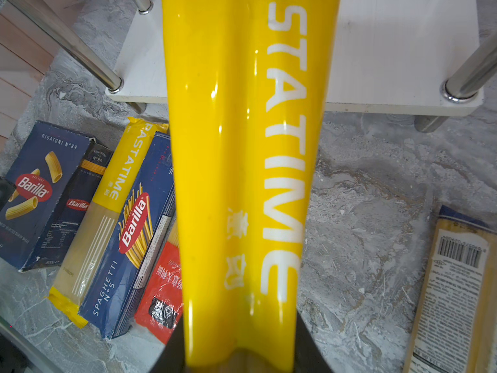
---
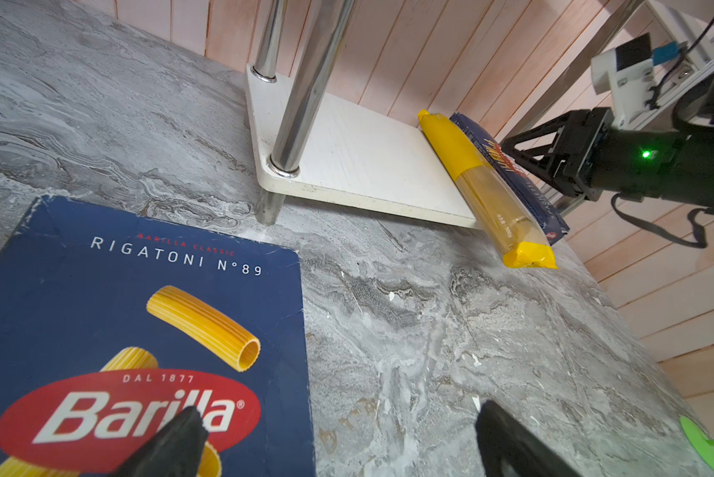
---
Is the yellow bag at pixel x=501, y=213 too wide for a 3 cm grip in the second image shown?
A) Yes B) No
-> A)
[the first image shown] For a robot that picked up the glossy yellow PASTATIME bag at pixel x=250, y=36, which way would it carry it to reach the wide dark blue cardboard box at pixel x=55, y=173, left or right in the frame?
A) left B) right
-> A)
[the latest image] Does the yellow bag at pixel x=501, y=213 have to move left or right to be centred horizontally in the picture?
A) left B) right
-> A)
